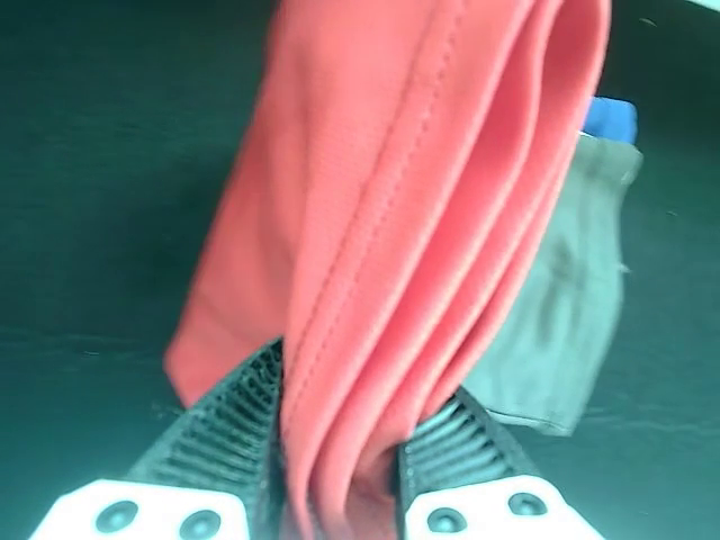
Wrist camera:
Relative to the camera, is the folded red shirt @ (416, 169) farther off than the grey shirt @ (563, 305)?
no

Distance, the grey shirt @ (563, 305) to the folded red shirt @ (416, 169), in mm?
Around 251 millimeters.

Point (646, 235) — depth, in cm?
Point (646, 235) sits about 34.3 centimeters away.

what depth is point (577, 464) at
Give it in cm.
It's about 31.9 centimeters away.

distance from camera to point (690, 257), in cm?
It's roughly 34.9 centimeters from the lens.

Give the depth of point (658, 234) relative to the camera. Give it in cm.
Somewhere near 34.5 centimeters.

